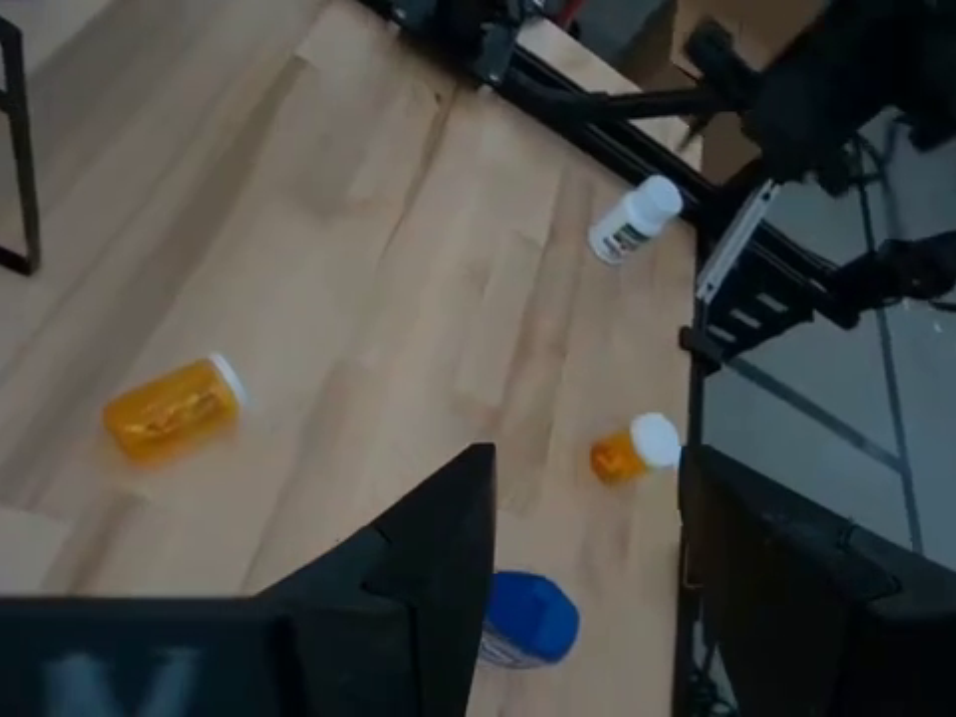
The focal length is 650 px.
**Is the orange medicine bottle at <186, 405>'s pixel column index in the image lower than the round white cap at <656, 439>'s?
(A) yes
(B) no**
A

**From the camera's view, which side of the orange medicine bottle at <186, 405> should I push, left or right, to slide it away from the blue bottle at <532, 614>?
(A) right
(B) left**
A

